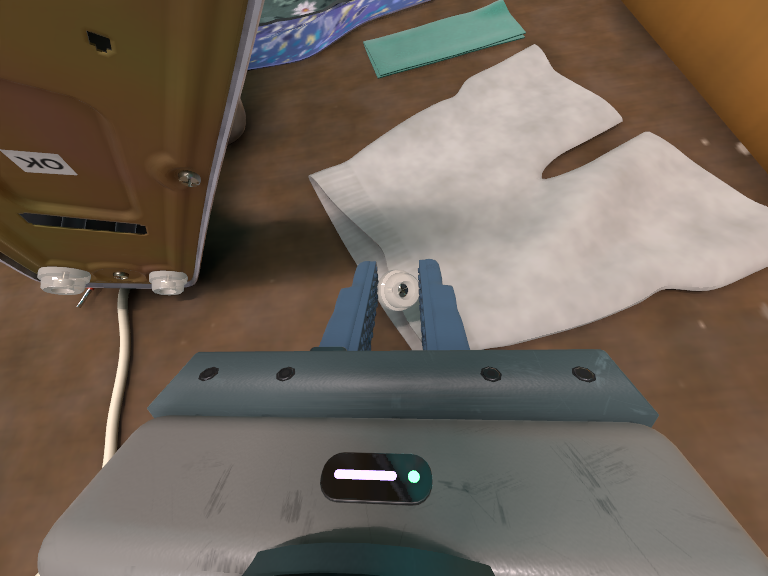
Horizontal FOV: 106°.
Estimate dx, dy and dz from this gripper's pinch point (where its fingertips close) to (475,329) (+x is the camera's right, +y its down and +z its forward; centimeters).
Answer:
(5.0, 3.3, 1.9)

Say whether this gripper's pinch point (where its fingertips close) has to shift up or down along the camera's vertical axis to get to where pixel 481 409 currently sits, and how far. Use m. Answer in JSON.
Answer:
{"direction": "down", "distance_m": 0.032}

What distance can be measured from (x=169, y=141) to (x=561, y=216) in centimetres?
22.7

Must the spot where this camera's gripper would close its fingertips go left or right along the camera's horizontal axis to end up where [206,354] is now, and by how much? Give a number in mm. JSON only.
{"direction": "left", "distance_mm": 58}

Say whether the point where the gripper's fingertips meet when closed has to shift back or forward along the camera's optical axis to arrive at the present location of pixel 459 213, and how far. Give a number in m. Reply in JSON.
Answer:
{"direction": "forward", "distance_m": 0.065}

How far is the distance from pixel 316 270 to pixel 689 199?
28.4 centimetres

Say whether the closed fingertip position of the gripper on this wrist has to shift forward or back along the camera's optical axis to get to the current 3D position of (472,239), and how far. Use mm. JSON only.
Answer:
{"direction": "forward", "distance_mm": 55}

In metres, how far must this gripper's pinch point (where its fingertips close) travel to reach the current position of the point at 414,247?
0.06

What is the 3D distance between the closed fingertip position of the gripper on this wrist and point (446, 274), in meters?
0.06

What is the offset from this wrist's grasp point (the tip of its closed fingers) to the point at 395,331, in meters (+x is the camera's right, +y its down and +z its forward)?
(0.000, 0.038, 0.040)

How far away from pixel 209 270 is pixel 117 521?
225 millimetres

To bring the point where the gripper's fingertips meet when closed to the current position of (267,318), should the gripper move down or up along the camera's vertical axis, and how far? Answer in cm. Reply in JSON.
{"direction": "down", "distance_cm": 3.0}

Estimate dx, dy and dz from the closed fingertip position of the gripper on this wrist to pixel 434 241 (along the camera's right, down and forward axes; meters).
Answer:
(0.031, -0.029, 0.058)

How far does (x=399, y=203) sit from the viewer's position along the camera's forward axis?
23.9 centimetres

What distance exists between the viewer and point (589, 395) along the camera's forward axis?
2.42 inches

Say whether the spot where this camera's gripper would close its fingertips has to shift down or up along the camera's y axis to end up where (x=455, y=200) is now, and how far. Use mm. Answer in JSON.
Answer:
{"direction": "up", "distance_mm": 64}

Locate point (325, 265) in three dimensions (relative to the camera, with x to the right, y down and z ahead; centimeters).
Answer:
(-4.7, -1.8, 23.1)

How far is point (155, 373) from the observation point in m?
0.21

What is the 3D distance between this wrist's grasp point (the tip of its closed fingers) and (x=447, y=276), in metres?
0.06

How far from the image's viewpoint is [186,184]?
0.13 m
